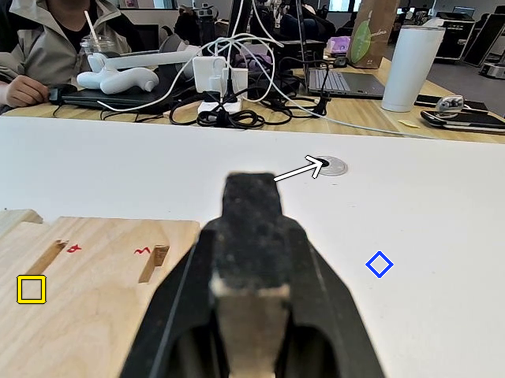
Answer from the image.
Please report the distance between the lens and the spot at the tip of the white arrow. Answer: 37.3 cm
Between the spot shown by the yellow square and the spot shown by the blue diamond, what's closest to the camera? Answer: The spot shown by the yellow square
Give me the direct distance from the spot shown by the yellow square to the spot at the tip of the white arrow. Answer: 35.5 cm
